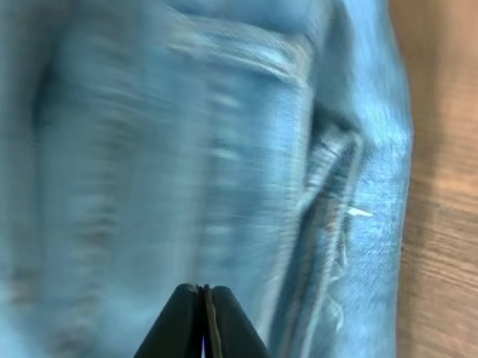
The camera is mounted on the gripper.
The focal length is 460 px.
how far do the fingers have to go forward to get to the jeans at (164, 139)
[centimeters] Roughly 13.0 cm ahead of the tips.
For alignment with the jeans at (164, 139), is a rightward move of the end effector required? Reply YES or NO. NO
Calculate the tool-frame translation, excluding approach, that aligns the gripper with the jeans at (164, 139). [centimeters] You'd move 1.9 cm left and 2.2 cm down.
